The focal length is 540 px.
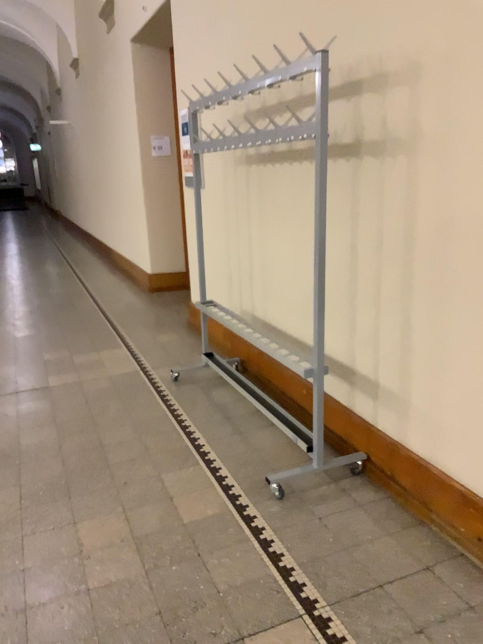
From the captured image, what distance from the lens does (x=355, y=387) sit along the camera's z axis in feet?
8.36

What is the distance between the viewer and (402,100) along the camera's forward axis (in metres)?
1.98

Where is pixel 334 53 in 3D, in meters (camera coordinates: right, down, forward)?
(0.41, -1.14, 2.35)

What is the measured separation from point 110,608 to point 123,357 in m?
2.43

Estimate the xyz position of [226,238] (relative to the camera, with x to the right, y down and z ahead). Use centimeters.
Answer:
(-10, -55, 391)

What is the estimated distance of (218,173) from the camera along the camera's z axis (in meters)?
3.89

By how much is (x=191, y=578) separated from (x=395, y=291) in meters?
1.31

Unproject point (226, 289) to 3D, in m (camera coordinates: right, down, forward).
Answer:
(-0.11, -0.19, 4.05)

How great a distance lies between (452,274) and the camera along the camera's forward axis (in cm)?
186

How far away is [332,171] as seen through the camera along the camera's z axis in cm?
246

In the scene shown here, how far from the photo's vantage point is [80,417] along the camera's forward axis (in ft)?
10.2

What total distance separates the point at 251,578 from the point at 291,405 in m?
1.31

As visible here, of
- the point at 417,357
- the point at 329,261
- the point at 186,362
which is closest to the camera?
the point at 417,357

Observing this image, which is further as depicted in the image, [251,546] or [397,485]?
[397,485]

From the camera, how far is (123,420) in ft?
10.0

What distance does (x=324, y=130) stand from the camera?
6.93ft

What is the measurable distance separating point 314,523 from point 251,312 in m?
1.72

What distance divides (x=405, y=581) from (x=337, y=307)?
122 centimetres

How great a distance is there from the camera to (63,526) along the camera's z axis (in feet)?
7.05

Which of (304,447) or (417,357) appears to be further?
(304,447)

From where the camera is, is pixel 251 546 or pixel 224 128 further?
pixel 224 128

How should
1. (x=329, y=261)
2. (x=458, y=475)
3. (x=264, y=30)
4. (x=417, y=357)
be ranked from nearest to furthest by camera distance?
(x=458, y=475) → (x=417, y=357) → (x=329, y=261) → (x=264, y=30)

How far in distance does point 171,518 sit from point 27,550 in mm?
543
